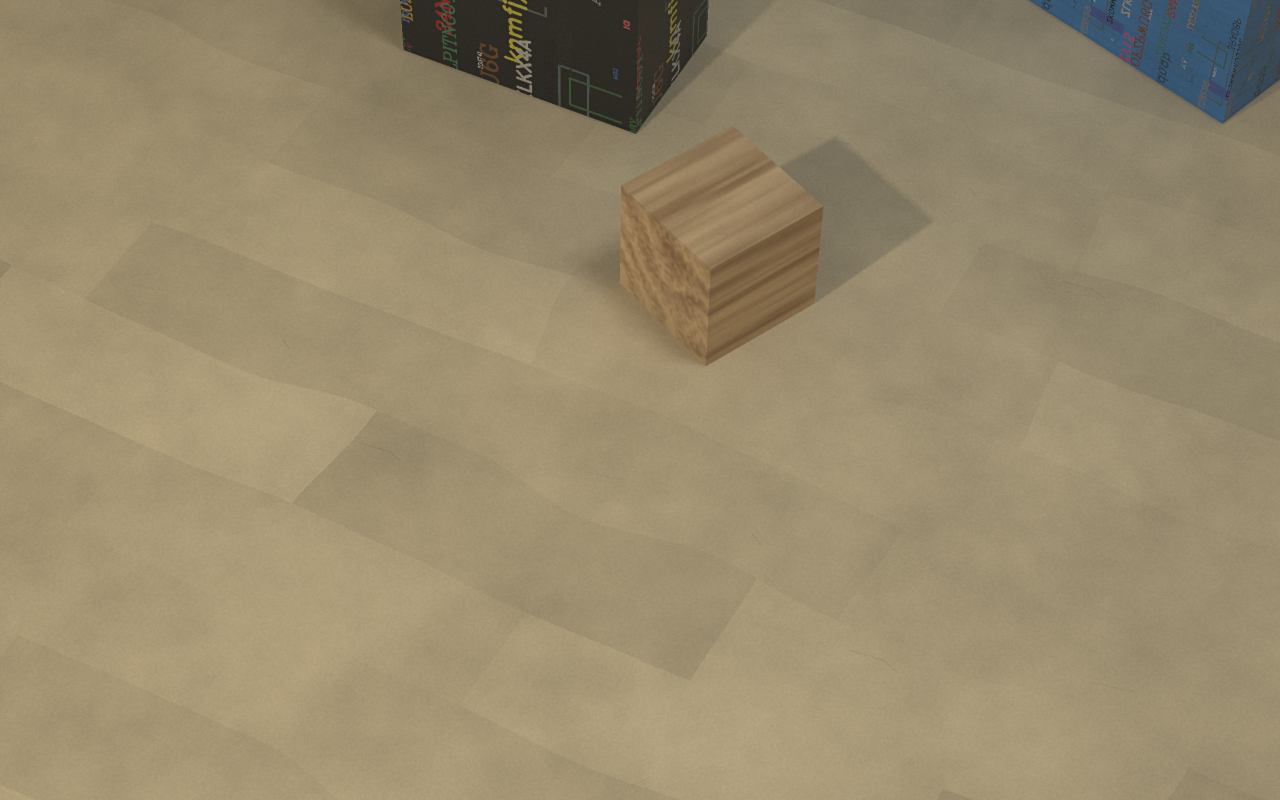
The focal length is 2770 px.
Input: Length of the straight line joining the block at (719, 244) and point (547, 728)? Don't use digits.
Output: One hundred eighty-two millimetres.
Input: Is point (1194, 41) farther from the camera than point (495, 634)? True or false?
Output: True.
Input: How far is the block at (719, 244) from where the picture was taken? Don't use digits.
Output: Nine hundred fifty-two millimetres.
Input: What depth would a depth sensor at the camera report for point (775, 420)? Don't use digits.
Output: Nine hundred sixty-seven millimetres.
